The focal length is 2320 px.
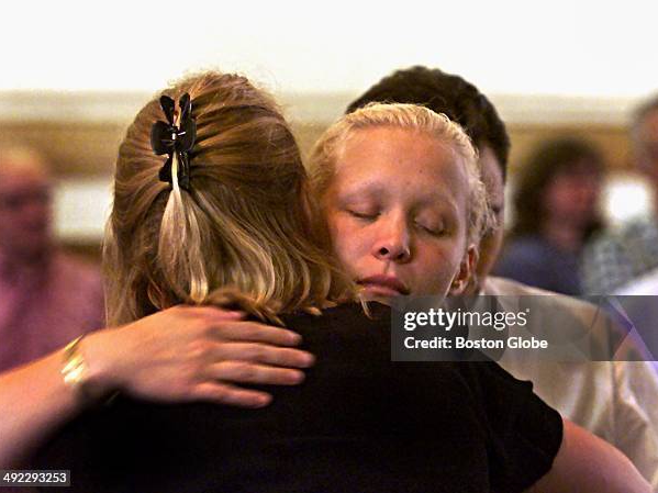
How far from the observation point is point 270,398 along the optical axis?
2.26 metres

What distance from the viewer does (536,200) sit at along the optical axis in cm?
708

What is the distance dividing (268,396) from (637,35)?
7244 mm

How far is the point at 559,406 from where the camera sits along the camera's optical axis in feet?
10.3

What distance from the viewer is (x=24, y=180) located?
526 centimetres

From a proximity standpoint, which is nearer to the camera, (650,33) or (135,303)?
(135,303)

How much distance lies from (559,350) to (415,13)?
18.2ft

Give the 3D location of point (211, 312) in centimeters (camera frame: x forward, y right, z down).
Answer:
(233, -12, 7)

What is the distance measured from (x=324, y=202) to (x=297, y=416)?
644mm

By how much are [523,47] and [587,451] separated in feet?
21.6

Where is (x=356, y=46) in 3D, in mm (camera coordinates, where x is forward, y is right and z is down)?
(8586, 101, -739)

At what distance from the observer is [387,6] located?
28.0 ft

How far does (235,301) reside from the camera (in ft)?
7.75

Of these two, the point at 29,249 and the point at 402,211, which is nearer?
the point at 402,211

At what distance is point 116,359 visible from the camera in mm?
2264

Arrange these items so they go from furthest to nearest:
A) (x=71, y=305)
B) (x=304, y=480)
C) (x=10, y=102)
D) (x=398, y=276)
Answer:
(x=10, y=102)
(x=71, y=305)
(x=398, y=276)
(x=304, y=480)

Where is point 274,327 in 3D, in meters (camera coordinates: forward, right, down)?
(2.32, -0.05, 0.08)

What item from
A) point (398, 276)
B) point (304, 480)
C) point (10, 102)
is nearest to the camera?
point (304, 480)

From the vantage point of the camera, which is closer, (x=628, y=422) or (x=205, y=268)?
(x=205, y=268)

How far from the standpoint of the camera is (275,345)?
2.30 meters

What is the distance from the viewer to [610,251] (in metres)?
6.24

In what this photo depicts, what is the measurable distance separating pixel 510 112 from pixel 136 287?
6963mm

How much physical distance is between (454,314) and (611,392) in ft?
1.62
